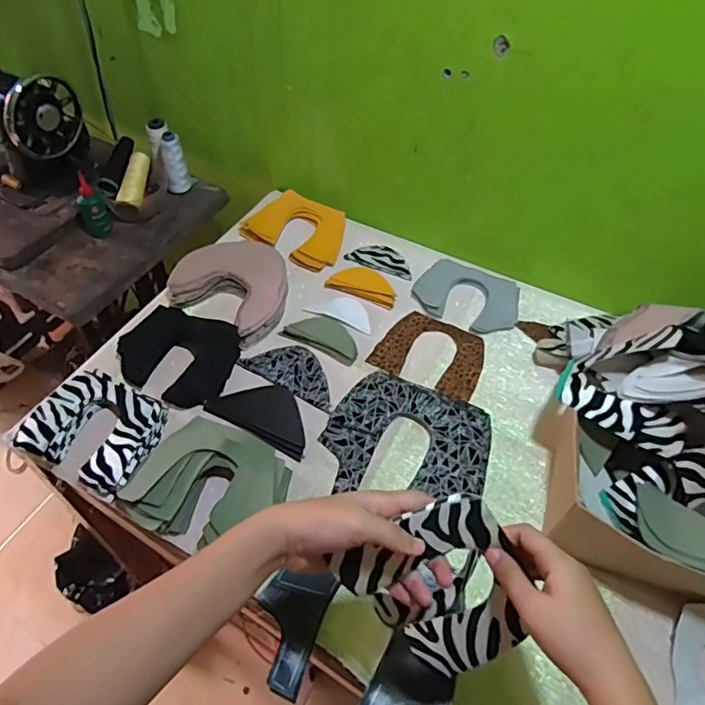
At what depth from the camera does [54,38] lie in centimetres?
96.8

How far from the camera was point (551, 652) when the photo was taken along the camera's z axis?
38.2 cm

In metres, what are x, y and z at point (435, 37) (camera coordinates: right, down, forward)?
(0.101, -0.398, 0.674)

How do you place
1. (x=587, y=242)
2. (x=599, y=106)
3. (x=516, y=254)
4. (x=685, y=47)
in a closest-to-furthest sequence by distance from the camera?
(x=685, y=47) < (x=599, y=106) < (x=587, y=242) < (x=516, y=254)

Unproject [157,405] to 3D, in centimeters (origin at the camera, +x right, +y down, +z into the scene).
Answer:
(-25.3, 6.6, 69.1)

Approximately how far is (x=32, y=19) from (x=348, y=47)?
685 mm

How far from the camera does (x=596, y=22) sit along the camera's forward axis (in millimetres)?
593

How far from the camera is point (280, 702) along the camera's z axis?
1.13 meters

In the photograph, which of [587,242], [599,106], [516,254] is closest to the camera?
[599,106]

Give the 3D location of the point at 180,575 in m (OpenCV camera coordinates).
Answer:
(-0.121, 0.153, 0.380)

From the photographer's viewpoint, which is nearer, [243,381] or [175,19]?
[243,381]

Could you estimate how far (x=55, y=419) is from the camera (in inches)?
25.94

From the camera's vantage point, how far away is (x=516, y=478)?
68.1cm

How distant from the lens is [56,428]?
2.158 ft

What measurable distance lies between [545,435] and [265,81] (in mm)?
675

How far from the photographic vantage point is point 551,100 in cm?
67.4

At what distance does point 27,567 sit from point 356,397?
1.12 meters

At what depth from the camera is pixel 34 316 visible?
5.106 feet

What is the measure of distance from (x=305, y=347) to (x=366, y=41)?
16.90 inches

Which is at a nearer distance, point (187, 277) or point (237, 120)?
point (187, 277)

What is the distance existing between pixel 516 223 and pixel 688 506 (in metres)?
0.44

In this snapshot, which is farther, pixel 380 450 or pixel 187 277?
pixel 187 277

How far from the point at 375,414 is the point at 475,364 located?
16.9 cm
